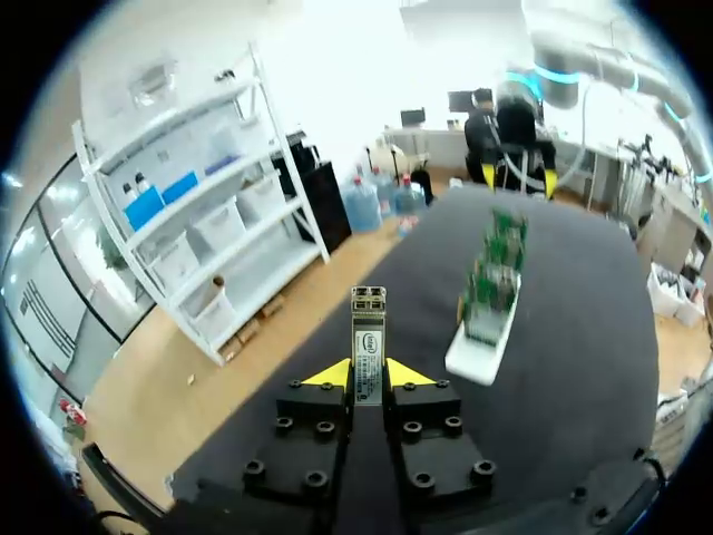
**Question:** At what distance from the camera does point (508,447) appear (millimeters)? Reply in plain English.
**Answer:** The distance from the camera to point (508,447) is 194 mm.

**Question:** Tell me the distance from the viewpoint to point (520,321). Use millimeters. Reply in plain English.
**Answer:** In this image, the depth of point (520,321) is roughly 329 mm.

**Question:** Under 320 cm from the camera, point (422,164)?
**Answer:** yes

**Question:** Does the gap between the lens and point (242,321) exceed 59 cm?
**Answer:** yes

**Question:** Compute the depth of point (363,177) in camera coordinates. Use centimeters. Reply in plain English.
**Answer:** Point (363,177) sits 213.4 cm from the camera.

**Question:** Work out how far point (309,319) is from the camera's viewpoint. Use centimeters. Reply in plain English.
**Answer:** Point (309,319) lies at roughly 143.9 cm from the camera.

